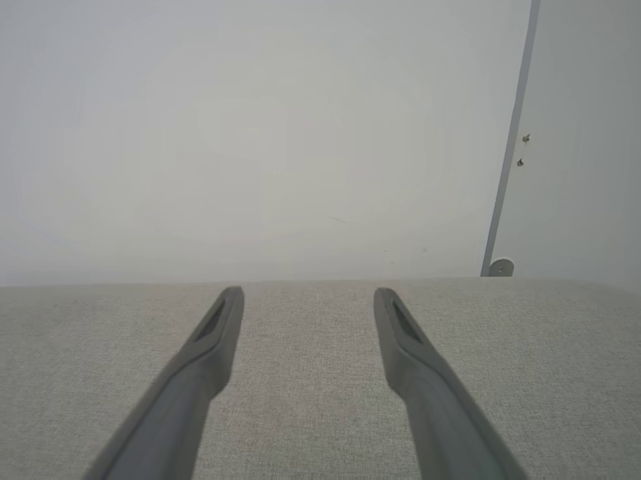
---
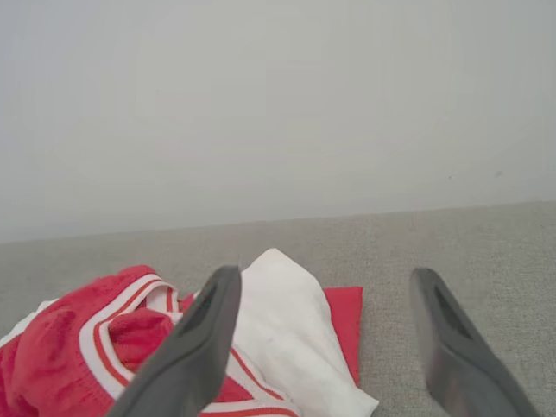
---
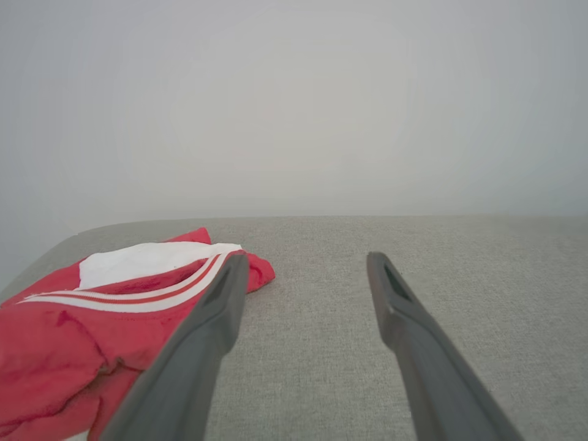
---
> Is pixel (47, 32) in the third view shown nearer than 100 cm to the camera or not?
yes
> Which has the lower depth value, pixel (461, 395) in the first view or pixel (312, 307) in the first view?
pixel (461, 395) in the first view
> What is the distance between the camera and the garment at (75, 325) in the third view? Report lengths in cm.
18.8 cm
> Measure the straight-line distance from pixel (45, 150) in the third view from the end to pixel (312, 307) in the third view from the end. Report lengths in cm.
53.3 cm
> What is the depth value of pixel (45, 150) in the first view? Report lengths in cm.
52.2 cm
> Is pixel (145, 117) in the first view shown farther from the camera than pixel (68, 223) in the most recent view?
no
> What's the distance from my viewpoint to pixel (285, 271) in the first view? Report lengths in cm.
59.9 cm
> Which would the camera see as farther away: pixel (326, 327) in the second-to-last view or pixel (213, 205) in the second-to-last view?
pixel (213, 205) in the second-to-last view
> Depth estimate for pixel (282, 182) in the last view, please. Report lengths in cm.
58.9 cm
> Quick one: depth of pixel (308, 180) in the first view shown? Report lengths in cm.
52.4 cm
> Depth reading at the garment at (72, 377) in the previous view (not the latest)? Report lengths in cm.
23.1 cm
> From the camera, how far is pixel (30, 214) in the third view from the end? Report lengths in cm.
57.6 cm
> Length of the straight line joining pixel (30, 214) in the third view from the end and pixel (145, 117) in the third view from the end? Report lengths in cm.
31.5 cm
